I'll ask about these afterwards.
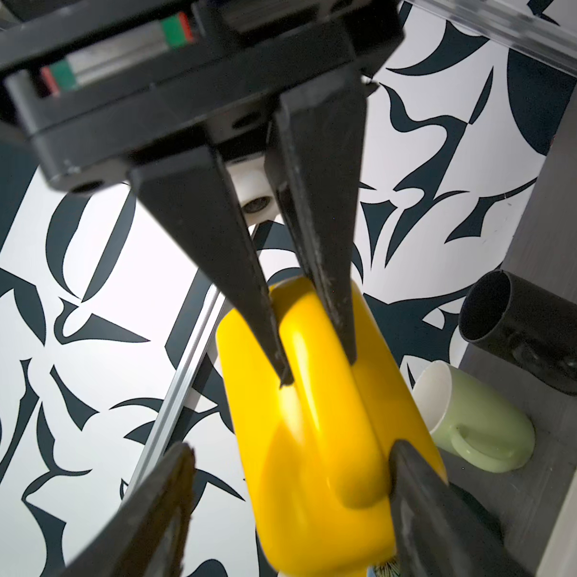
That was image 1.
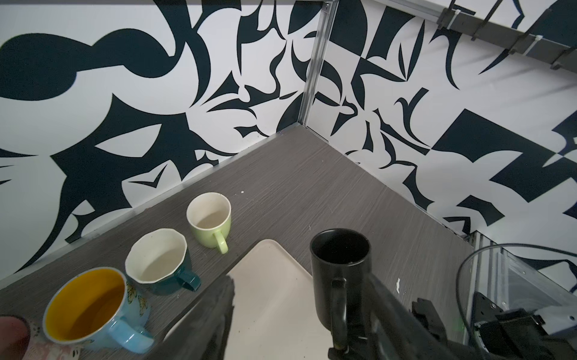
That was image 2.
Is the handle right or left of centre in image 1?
right
